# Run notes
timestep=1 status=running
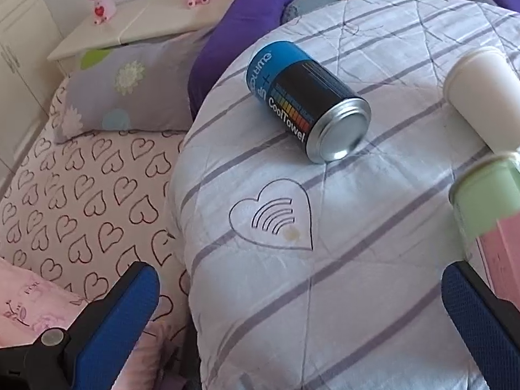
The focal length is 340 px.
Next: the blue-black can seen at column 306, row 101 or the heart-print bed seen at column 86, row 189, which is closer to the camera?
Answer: blue-black can
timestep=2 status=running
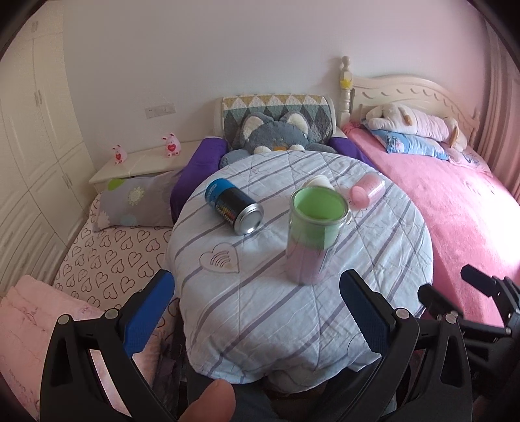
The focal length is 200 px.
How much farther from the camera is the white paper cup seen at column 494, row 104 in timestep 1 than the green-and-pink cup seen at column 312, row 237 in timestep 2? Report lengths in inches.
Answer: 1.3
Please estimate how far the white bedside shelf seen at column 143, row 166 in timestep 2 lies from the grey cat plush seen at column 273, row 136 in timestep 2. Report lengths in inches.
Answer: 35.0
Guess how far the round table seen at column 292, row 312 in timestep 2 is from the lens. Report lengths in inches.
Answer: 9.6
